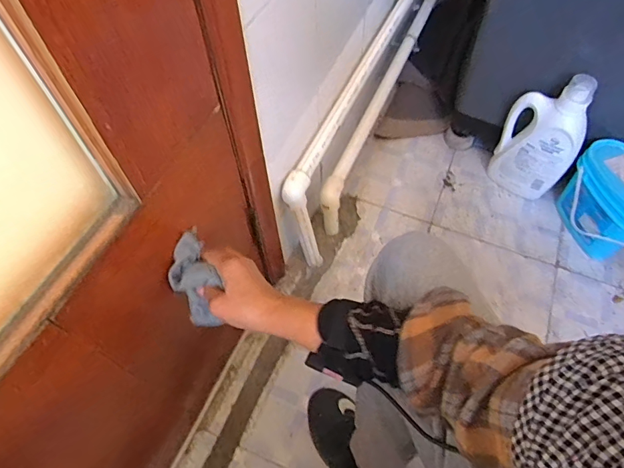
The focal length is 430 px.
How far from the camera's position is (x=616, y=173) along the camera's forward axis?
0.899 meters

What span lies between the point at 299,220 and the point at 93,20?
0.558 m

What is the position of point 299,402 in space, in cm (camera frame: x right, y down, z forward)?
(-2.3, 32.4, 83.3)

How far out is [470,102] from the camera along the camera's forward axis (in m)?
1.060

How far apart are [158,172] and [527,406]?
0.379 m

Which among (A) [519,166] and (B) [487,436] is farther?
(A) [519,166]

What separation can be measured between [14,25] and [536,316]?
3.213 feet

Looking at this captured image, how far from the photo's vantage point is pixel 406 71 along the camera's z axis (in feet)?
4.315

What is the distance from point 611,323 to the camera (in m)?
0.905

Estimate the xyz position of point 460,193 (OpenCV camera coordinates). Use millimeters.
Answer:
(384, -104, 1093)

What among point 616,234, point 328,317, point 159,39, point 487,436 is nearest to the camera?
point 487,436

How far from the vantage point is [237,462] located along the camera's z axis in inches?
30.48

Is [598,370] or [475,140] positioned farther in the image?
[475,140]

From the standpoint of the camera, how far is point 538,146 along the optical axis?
3.133ft

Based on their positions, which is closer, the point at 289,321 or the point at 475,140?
the point at 289,321

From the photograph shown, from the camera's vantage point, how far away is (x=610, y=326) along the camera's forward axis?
90.4 centimetres

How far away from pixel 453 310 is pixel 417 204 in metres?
0.699

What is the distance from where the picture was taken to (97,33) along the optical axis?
1.053 feet

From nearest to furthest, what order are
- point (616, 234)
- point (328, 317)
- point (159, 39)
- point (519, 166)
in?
point (159, 39)
point (328, 317)
point (616, 234)
point (519, 166)

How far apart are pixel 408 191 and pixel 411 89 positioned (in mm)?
411

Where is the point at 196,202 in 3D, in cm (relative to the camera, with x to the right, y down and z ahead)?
(-14.6, -4.0, 56.4)

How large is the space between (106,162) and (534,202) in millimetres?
1011

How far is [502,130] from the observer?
1051mm
